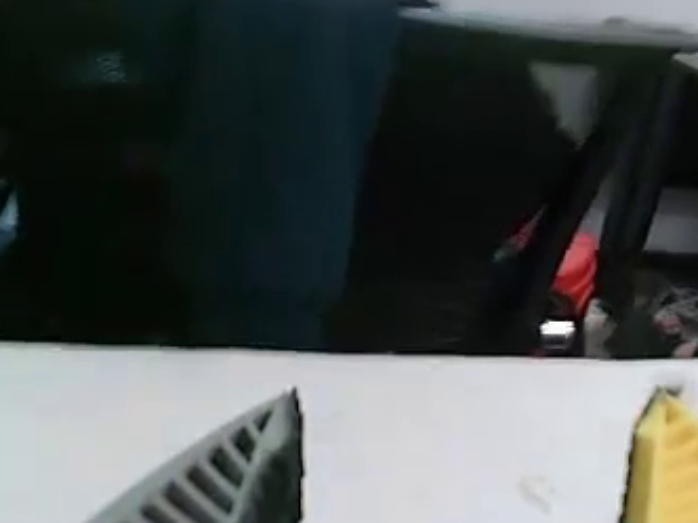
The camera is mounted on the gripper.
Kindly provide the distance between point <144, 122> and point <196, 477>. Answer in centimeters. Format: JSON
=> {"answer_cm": 57.4}
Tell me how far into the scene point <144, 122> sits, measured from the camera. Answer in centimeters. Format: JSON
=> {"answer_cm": 65.2}
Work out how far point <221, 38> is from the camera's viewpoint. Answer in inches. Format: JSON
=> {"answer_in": 23.8}
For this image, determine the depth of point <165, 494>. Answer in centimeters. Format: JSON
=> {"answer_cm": 10.1}
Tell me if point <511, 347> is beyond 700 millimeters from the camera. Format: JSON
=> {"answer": true}
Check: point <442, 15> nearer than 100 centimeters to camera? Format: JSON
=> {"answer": true}
